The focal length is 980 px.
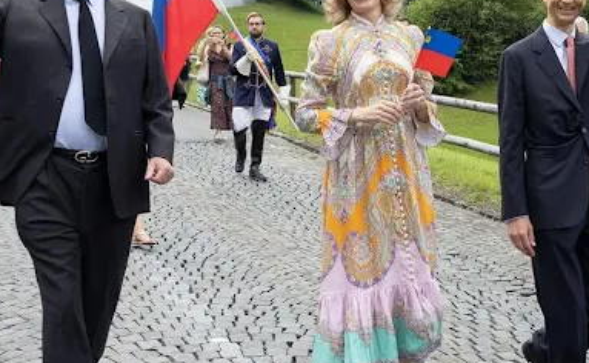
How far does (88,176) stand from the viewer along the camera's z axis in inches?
161

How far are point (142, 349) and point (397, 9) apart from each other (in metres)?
2.72

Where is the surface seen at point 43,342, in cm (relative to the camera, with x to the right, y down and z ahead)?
(-101, 65, 400)

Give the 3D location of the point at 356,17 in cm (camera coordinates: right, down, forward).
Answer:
(27, -71, 429)

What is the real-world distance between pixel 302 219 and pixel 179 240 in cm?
161

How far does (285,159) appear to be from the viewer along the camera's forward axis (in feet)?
49.7

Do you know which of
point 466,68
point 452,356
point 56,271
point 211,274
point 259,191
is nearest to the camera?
point 56,271

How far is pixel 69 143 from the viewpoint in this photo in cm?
409

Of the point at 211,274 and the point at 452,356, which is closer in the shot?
the point at 452,356

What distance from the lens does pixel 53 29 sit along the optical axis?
407cm

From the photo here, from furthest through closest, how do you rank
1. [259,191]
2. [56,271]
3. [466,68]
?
1. [466,68]
2. [259,191]
3. [56,271]

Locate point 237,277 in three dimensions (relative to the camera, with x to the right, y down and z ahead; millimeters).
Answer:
(-449, 759, 7779)

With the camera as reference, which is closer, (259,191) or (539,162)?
(539,162)

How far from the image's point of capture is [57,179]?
4.05 m

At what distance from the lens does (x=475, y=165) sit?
14194mm

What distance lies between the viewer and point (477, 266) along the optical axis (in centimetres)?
840

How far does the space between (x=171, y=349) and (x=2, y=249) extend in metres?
3.43

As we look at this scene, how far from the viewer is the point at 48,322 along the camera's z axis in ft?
13.0

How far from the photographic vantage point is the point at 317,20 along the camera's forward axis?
75.6 meters

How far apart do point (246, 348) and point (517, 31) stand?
5458 centimetres

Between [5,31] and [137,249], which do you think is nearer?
[5,31]

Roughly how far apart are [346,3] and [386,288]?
1.25 metres

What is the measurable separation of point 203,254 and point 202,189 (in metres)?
3.56
